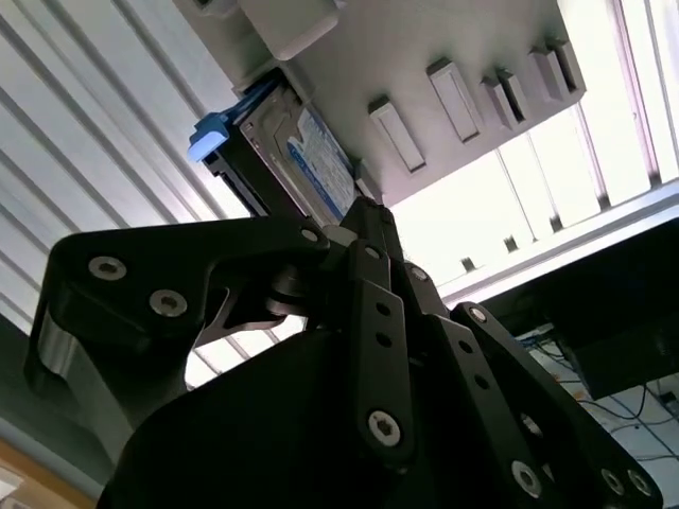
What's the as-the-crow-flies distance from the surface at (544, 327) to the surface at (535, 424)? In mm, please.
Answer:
1200 mm.
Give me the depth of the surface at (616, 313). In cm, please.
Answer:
109.9 cm.
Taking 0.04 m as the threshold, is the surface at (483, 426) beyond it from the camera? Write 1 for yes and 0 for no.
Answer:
1
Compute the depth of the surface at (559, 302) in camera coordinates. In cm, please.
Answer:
123.8 cm.
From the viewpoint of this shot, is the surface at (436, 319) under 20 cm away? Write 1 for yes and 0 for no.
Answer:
1
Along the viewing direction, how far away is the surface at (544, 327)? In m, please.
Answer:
1.161 m.
